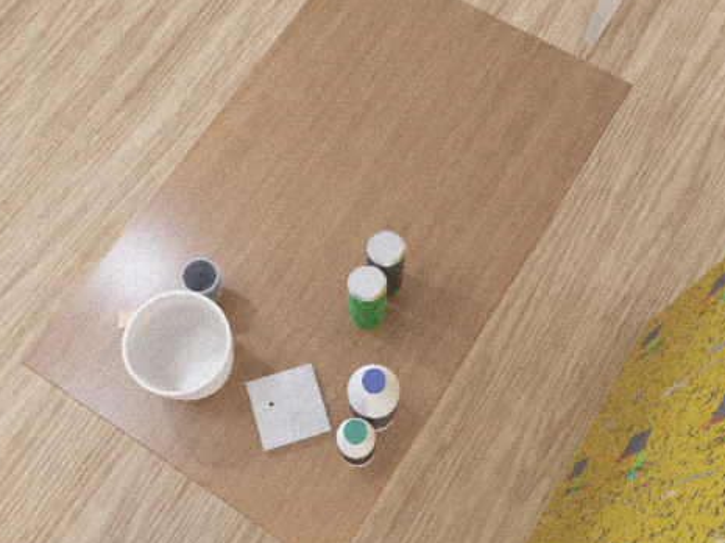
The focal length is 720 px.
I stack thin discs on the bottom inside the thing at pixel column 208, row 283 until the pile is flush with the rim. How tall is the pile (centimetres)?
6.7 cm

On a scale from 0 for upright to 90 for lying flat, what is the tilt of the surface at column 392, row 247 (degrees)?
89 degrees

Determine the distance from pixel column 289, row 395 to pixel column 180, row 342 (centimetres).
19.0 cm

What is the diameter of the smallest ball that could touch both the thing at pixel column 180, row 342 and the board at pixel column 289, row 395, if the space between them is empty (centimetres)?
2.8 cm

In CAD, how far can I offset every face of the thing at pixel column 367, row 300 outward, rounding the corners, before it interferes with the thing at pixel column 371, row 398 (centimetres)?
8.7 cm

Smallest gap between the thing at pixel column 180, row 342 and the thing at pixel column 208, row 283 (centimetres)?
0.9 cm

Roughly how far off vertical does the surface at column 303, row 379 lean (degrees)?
90 degrees

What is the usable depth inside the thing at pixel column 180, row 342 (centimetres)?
10.0 cm

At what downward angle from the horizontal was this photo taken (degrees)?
68 degrees

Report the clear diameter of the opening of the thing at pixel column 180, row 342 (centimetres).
14.0 cm

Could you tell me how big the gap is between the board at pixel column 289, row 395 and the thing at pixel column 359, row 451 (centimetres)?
2.0 cm

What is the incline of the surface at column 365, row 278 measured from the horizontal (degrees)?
0 degrees

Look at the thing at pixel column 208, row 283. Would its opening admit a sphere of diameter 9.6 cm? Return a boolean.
False

